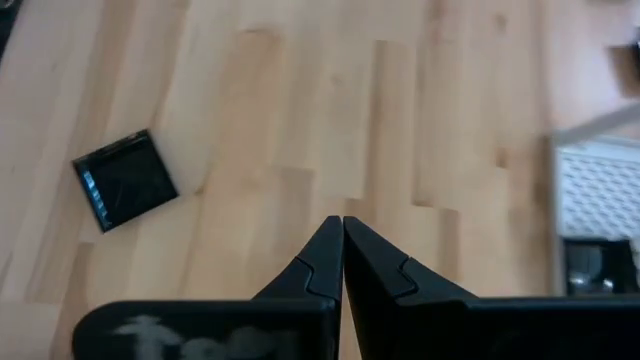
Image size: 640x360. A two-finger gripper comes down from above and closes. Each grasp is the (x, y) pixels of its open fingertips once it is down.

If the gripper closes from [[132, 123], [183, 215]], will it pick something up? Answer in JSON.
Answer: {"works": true}

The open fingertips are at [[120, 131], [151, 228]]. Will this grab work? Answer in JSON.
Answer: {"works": true}

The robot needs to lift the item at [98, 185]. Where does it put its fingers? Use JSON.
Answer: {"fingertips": [[77, 204], [179, 159]]}

